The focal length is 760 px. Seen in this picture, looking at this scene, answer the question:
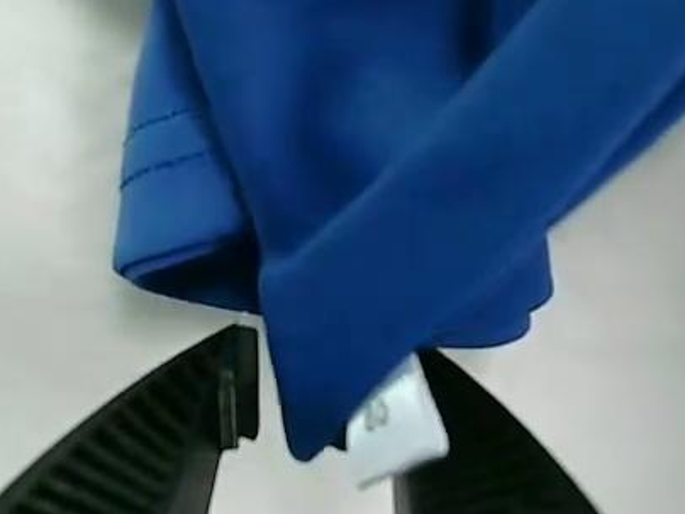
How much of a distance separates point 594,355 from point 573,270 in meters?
0.019

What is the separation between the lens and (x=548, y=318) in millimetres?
161

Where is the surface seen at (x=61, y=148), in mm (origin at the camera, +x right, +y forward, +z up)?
(-59, 158, 23)

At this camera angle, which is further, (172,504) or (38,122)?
(38,122)

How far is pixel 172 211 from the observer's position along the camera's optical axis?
12.6 centimetres

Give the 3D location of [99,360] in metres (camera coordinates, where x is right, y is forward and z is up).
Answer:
(-0.054, 0.167, -0.023)

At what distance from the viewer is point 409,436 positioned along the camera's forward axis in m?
0.101

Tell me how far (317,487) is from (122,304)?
0.059m

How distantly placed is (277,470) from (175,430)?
0.235 feet

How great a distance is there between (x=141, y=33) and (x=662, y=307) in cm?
11.9

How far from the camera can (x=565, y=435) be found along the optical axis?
16.6 centimetres

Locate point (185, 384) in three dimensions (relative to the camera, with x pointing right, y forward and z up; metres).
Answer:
(-0.024, 0.115, -0.019)

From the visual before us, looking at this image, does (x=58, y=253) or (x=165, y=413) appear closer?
(x=165, y=413)

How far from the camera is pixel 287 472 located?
0.171 metres

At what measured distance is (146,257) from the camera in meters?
0.126

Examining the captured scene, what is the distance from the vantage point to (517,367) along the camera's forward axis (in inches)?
6.44

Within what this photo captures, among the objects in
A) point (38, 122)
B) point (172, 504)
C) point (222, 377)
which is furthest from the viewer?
point (38, 122)

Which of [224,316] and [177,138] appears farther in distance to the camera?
[224,316]

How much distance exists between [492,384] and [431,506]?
0.077 metres

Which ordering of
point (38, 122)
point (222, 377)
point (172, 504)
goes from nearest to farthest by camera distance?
point (172, 504) < point (222, 377) < point (38, 122)

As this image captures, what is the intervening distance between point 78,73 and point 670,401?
139mm

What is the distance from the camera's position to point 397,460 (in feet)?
0.325

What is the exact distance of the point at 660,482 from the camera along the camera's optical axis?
16.7 cm
